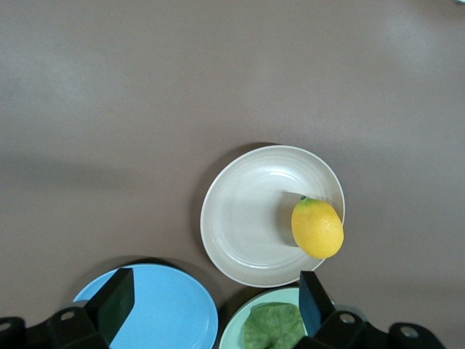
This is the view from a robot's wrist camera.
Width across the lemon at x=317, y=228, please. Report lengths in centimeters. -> 6.7 centimeters
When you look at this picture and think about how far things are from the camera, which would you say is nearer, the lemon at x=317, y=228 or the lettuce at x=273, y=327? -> the lemon
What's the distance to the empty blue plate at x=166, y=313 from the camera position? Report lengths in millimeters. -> 392 millimeters
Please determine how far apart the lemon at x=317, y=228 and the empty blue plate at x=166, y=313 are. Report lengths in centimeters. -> 23.8 centimeters
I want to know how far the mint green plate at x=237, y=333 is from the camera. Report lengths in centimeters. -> 41.5 centimeters
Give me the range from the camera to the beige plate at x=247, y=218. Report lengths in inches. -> 15.0 inches
